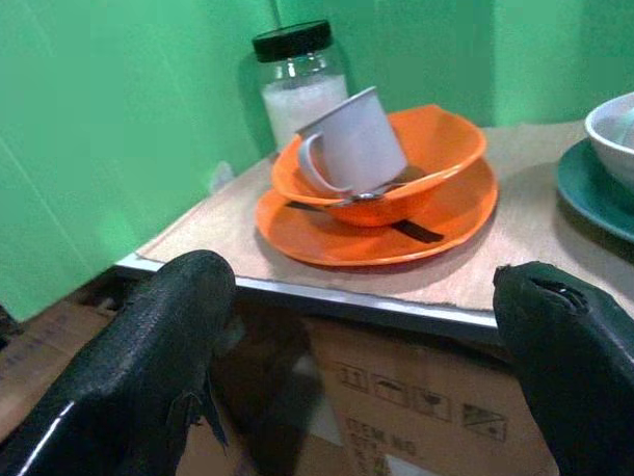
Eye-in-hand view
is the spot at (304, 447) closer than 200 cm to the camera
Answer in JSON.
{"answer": true}
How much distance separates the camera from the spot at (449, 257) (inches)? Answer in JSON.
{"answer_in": 12.3}
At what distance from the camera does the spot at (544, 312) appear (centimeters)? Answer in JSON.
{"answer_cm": 7.7}
